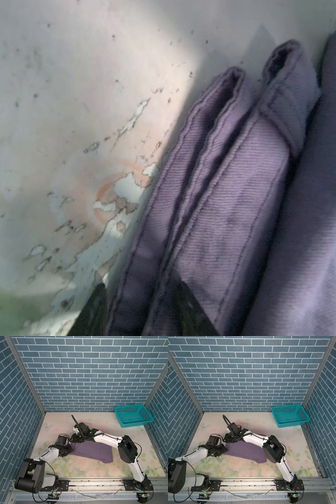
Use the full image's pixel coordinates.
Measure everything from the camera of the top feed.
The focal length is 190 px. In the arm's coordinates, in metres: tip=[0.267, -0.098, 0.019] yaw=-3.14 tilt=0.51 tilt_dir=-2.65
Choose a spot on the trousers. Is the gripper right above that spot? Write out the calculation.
Trousers: pixel (259, 201)
Going straight down, the gripper lands at: (143, 280)
Offset right in the image ≈ 0.060 m
Offset up in the image ≈ 0.034 m
Image right, in the arm's axes = (cos(yaw), sin(yaw)) = (cos(-3.14), sin(-3.14)) = (-1.000, -0.002)
Image up, in the arm's axes = (-sin(yaw), cos(yaw)) = (0.002, -1.000)
Move = offset right × image right + offset up × image up = 0.060 × (-1.000, -0.002) + 0.034 × (0.002, -1.000) = (-0.060, -0.034) m
New position = tip + move = (0.267, -0.098) + (-0.060, -0.034) = (0.207, -0.132) m
Distance to move = √((-0.060)² + (-0.034)²) = 0.069 m
Lined up (within 0.02 m)? 0.069 ≥ 0.02, so no
